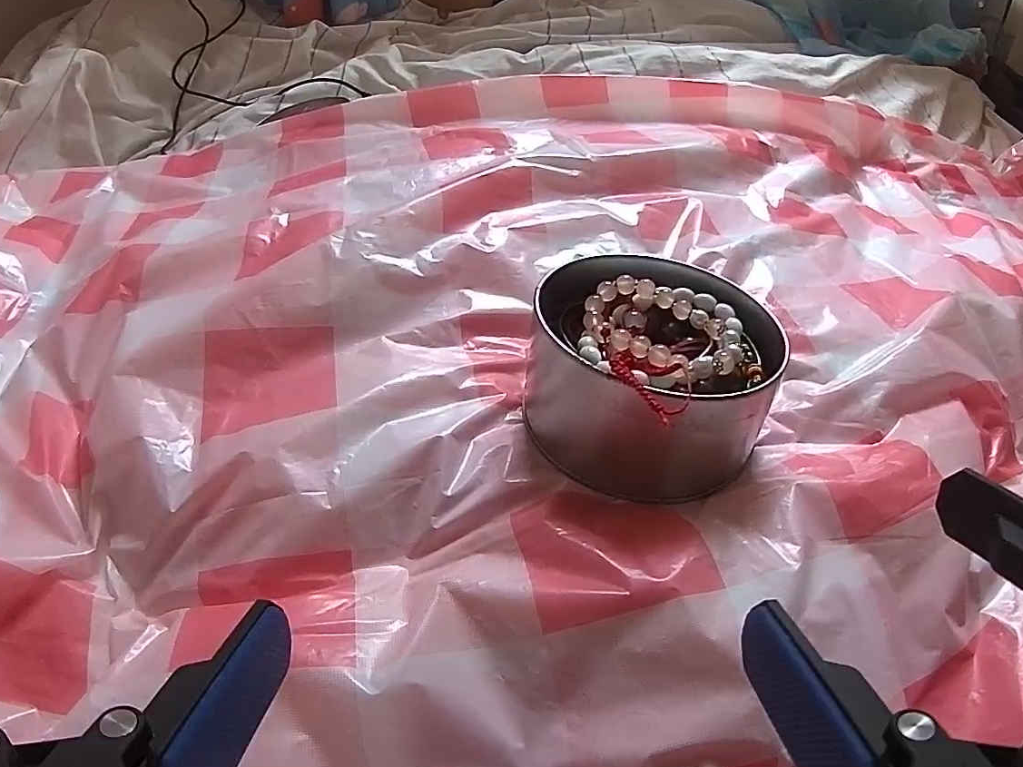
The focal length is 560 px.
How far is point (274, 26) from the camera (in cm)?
52.2
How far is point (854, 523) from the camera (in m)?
0.168
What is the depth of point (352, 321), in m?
0.234
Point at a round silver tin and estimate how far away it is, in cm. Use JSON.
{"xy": [645, 440], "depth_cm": 17.9}
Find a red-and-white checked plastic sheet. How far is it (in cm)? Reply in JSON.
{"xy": [246, 368], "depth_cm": 21.1}
